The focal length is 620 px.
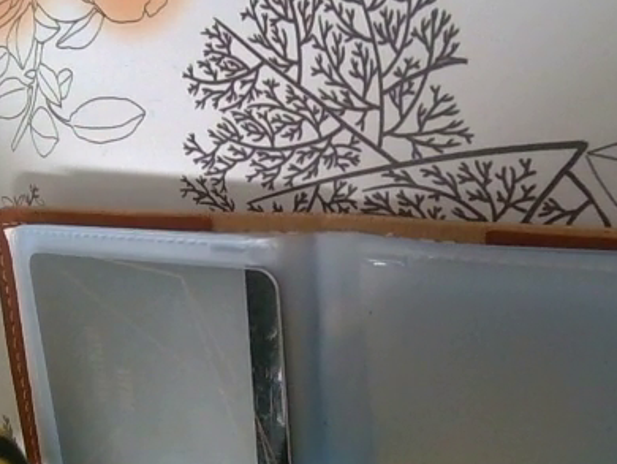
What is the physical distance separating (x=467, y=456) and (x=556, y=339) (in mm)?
20

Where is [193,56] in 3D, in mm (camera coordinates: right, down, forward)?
(-19, -28, 101)

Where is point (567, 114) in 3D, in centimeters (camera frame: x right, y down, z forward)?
(3.0, -1.4, 7.3)

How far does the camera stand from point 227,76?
0.10 metres

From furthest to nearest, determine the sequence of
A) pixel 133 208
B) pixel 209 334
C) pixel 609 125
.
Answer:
pixel 133 208
pixel 209 334
pixel 609 125

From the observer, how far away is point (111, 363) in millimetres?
106

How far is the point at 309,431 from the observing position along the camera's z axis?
89 millimetres

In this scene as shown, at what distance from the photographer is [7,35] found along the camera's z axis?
12.6 centimetres

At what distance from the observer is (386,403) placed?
82mm

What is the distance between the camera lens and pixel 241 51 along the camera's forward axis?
96 mm

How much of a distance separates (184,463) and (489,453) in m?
0.05

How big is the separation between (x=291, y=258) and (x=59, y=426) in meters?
0.07

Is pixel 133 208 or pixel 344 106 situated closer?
pixel 344 106

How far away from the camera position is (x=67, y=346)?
112mm

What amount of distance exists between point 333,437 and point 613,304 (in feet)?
0.14

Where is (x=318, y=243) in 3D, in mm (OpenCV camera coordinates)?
(1, 2, 85)

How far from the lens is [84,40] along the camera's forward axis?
11.4 centimetres

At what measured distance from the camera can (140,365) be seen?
0.337 ft

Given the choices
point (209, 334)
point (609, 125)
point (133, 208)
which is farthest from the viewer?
point (133, 208)

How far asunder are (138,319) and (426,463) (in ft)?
0.17

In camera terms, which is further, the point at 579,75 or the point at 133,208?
the point at 133,208

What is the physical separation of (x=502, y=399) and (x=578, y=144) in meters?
0.03

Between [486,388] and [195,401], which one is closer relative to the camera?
[486,388]
